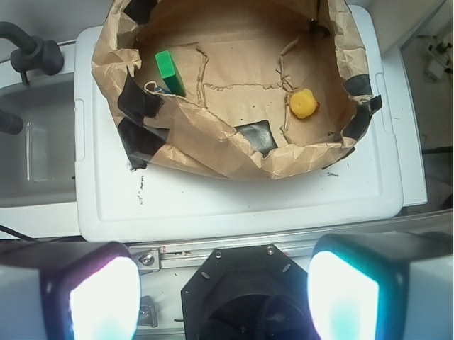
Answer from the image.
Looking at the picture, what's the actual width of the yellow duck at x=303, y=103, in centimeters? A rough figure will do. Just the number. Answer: 3
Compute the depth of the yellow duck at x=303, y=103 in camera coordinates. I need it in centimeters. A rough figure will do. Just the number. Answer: 28
